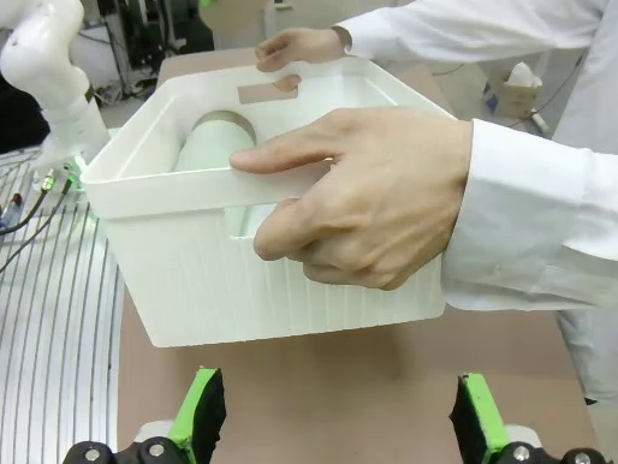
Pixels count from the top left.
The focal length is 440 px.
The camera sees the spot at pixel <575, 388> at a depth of forty-eight centimetres.
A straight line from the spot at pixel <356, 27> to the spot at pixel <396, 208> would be thirty-nine centimetres long.
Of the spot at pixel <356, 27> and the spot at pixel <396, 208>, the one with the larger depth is the spot at pixel <356, 27>.
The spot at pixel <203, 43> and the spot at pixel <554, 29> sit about two hundred thirty-three centimetres from each other.
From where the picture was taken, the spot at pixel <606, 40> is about forty-one centimetres away.
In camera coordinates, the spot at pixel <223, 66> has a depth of ninety-two centimetres.
